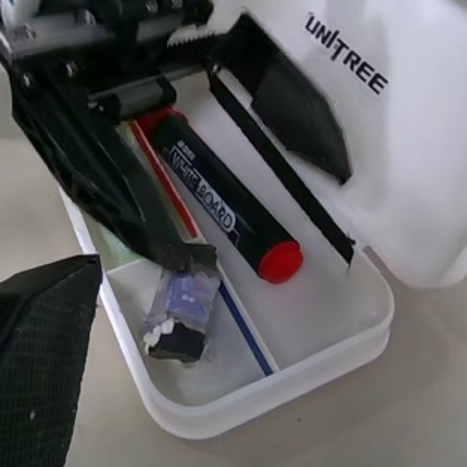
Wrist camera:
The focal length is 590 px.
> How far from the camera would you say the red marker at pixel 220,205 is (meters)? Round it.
0.22 m or so.
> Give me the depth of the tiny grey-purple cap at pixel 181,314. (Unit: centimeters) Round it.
The tiny grey-purple cap at pixel 181,314 sits about 18 cm away.
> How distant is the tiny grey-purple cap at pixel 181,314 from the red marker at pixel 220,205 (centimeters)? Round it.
Best guess: 5 cm.
